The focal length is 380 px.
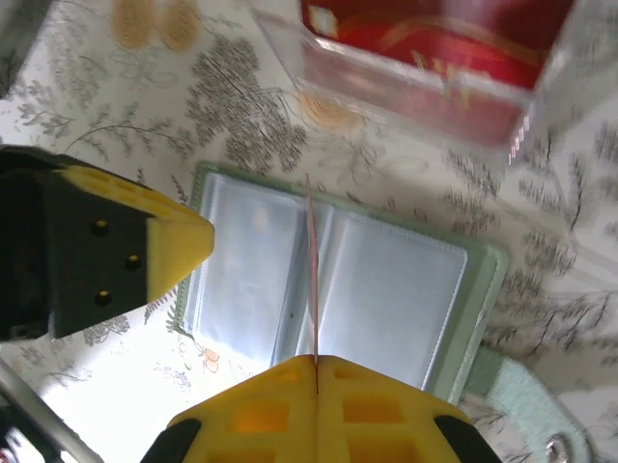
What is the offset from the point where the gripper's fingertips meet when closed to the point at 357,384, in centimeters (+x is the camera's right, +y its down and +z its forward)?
(0.8, -0.6, -2.0)

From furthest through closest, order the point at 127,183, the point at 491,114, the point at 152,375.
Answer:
the point at 152,375
the point at 127,183
the point at 491,114

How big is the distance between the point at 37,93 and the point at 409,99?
28.6 centimetres

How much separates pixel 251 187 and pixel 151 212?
55 mm

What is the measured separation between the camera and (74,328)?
5.38 inches

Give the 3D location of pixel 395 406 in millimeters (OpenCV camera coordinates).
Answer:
(15, 32, 68)

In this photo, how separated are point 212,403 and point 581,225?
13.5 centimetres

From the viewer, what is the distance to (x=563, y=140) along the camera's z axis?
0.434 feet

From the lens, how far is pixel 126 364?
0.874ft

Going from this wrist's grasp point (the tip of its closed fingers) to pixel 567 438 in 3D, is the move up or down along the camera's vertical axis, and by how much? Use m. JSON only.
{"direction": "down", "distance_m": 0.043}

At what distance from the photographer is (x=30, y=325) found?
13.7 centimetres

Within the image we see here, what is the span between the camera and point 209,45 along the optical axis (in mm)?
201

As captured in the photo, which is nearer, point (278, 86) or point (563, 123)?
point (563, 123)

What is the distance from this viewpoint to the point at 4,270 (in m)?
0.13

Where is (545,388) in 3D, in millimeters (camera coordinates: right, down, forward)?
(90, 60, 143)

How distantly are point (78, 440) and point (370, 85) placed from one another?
0.35 meters

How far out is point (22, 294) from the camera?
132 mm

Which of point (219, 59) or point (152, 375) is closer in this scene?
point (219, 59)

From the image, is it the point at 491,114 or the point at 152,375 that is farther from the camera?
the point at 152,375

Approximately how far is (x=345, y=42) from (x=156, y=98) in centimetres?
13.5

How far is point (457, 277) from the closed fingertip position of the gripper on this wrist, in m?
0.08

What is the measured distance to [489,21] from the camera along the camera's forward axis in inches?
4.11

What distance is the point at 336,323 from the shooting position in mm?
174

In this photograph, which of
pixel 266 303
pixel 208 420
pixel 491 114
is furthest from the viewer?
pixel 266 303

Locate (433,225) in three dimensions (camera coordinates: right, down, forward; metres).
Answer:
(0.050, -0.002, 0.157)

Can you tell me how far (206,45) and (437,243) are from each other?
158 mm

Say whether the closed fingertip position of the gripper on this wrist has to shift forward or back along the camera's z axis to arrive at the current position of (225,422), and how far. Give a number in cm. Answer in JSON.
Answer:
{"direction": "back", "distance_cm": 3.1}
